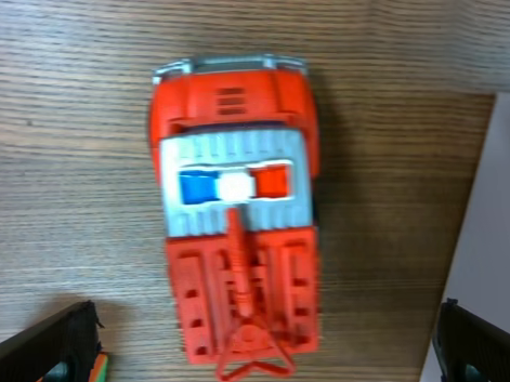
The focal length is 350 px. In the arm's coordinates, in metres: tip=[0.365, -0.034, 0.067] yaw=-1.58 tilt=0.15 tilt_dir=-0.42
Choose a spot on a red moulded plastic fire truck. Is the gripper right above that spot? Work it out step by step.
Red moulded plastic fire truck: pixel (238, 249)
Going straight down, the gripper lands at: (262, 290)
Offset right in the image ~ -0.007 m
Offset up in the image ~ 0.015 m
Image right, in the arm's axes = (cos(yaw), sin(yaw)) = (cos(-1.58), sin(-1.58)) = (-0.009, -1.000)
Image up, in the arm's axes = (-sin(yaw), cos(yaw)) = (1.000, -0.009)
Move = offset right * image right + offset up * image up = -0.007 * (-0.009, -1.000) + 0.015 * (1.000, -0.009) = (0.015, 0.007) m
New position = tip + move = (0.365, -0.034) + (0.015, 0.007) = (0.380, -0.027) m
Length of the move = sqrt(0.015**2 + 0.007**2) = 0.017 m
Lined up (within 0.02 m)? 0.017 < 0.02, so yes
